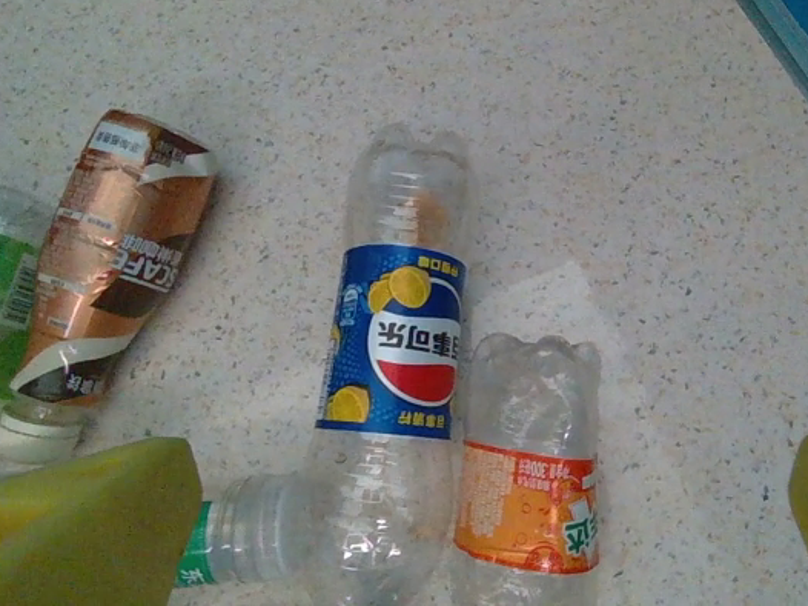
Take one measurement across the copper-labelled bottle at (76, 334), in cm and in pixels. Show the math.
Actual span ≈ 16.4 cm
Edge pixels: (21, 461), (168, 126)
Apparent span = sqrt((168 - 21)^2 + (461 - 126)^2) = 366 px
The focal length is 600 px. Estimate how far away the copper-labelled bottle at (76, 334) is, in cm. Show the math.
Depth = focal length * actual span / apparent span = 600 * 16.4 / 366 = 26.9 cm
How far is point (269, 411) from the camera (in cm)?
29.2
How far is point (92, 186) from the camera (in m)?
0.274
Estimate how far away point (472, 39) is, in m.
0.363
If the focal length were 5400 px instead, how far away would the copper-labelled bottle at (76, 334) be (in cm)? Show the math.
Depth = focal length * actual span / apparent span = 5400 * 16.4 / 366 = 242.0 cm
